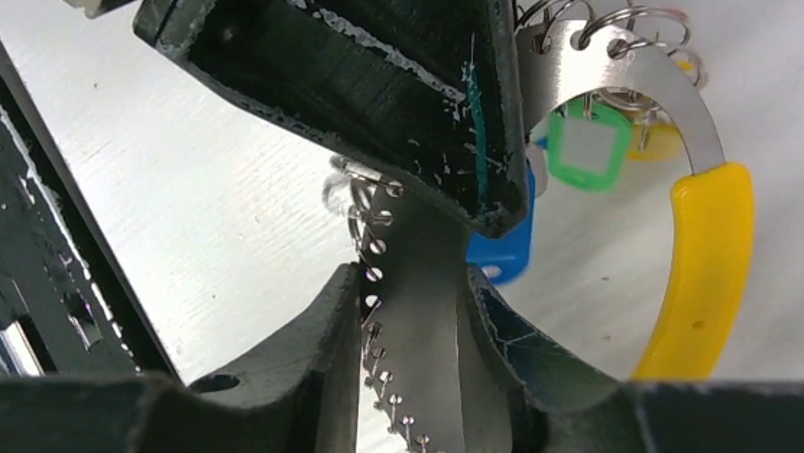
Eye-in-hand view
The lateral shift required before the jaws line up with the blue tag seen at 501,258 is 2 cm to the right.
